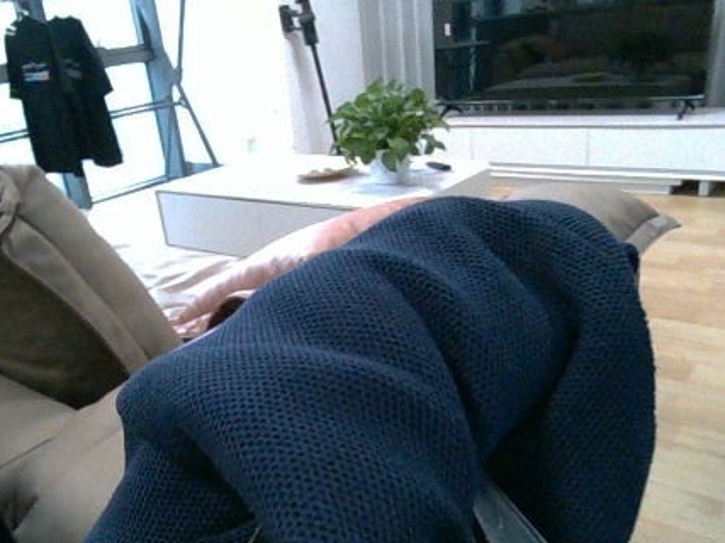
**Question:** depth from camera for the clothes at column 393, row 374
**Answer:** 7.5 cm

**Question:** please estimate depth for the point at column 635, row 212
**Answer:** 102.5 cm

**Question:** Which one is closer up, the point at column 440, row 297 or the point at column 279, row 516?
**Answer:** The point at column 279, row 516

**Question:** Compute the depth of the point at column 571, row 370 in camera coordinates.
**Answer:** 9.7 cm

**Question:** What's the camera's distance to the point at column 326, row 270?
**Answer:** 8.9 cm

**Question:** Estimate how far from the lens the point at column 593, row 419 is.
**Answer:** 9.5 cm

